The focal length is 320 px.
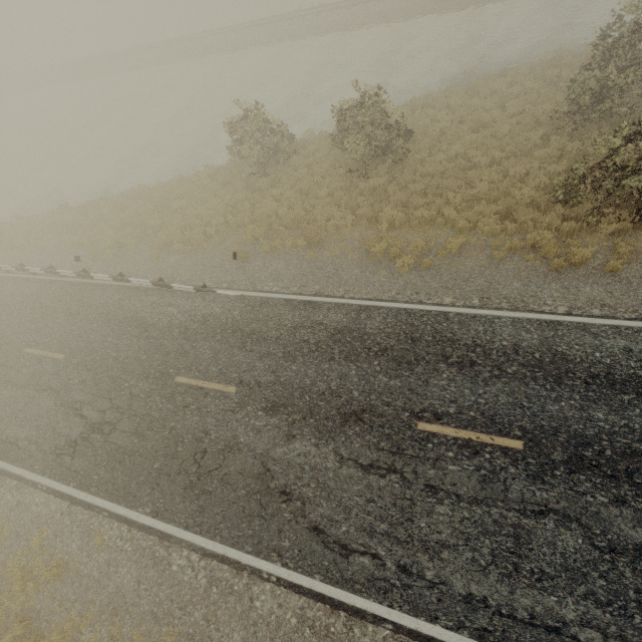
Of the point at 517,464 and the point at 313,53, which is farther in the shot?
the point at 313,53

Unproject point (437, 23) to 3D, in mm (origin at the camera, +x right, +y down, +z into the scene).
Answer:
(8618, -21933, 23672)

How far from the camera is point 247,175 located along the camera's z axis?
16.2m

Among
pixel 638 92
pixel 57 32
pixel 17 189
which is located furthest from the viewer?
pixel 57 32

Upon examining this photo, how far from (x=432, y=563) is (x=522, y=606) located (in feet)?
5.10

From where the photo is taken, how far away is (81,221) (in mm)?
17812

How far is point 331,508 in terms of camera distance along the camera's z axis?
23.9 ft

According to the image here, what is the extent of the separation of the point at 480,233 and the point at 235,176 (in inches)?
489

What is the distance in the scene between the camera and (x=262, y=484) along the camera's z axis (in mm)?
7891

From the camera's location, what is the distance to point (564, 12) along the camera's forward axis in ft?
65.6

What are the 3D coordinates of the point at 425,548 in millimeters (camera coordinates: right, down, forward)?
(2129, 4615, 6520)

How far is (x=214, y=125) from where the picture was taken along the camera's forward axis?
22516 mm

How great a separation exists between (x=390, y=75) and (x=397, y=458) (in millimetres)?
23100

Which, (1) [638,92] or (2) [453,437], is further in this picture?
(1) [638,92]

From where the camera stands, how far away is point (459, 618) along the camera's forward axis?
19.3ft

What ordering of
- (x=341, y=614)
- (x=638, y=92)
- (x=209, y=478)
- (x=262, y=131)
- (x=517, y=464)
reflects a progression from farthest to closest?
(x=262, y=131)
(x=638, y=92)
(x=209, y=478)
(x=517, y=464)
(x=341, y=614)

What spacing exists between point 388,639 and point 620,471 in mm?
5613

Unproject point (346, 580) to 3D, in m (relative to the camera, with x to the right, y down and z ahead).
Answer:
(0.52, 5.29, 6.55)

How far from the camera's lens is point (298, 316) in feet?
34.7

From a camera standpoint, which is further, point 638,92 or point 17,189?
point 17,189

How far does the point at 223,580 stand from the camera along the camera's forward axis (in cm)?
715
